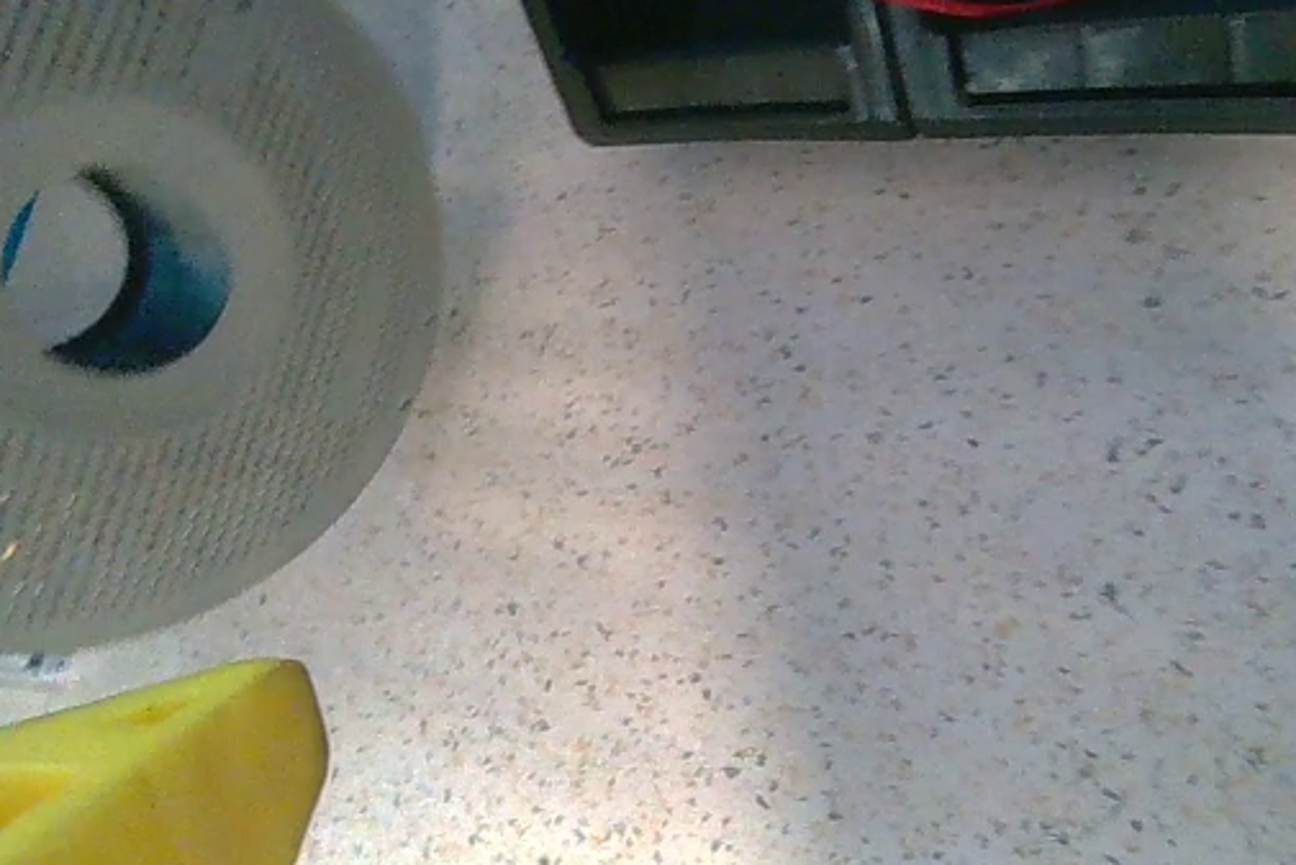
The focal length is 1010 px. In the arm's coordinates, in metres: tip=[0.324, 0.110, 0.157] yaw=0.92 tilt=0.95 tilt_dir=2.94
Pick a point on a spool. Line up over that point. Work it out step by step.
Spool: at (257, 201)
Where the gripper would land: (1173, 713)
Error right in the picture ~ -0.180 m
Error up in the picture ~ 0.121 m
Picture right, in the arm's axes = (cos(yaw), sin(yaw)) = (cos(0.92), sin(0.92)) = (0.606, 0.796)
Picture up, in the arm's axes = (-sin(yaw), cos(yaw)) = (-0.796, 0.606)
Move = error right * picture right + error up * picture up = -0.180 * (0.606, 0.796) + 0.121 * (-0.796, 0.606) = (-0.205, -0.070) m
Target = tip + move = (0.324, 0.110) + (-0.205, -0.070) = (0.119, 0.040) m
Distance to move = sqrt((-0.205)**2 + (-0.070)**2) = 0.217 m
Lined up before the move (within 0.02 m)? 0.217 >= 0.02, so no
